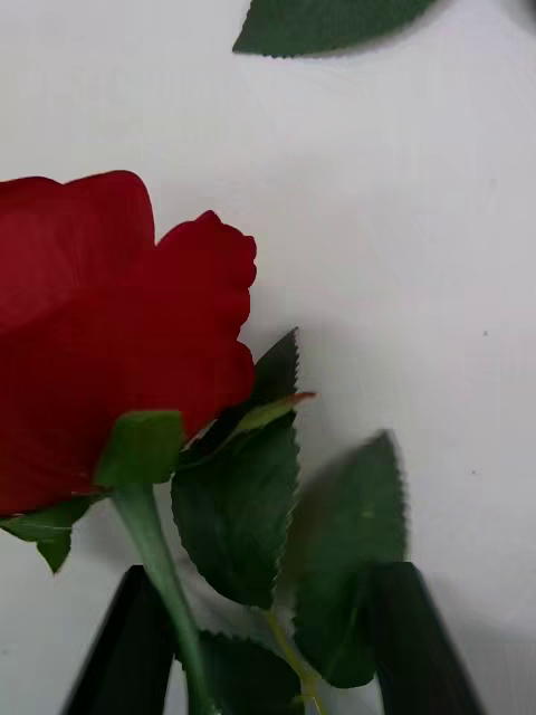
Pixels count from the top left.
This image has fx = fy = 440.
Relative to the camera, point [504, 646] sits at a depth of 10.9 cm.
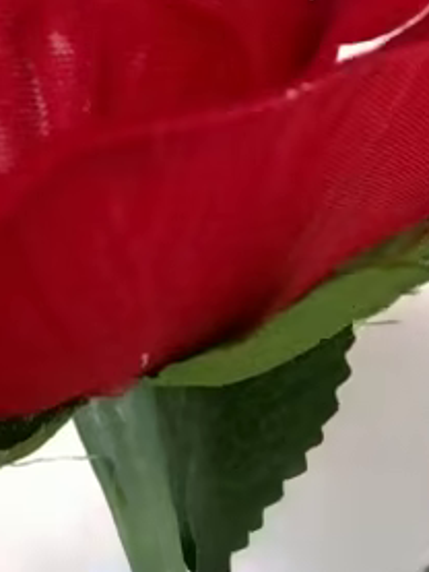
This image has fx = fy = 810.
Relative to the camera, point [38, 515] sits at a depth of 21.3 cm.
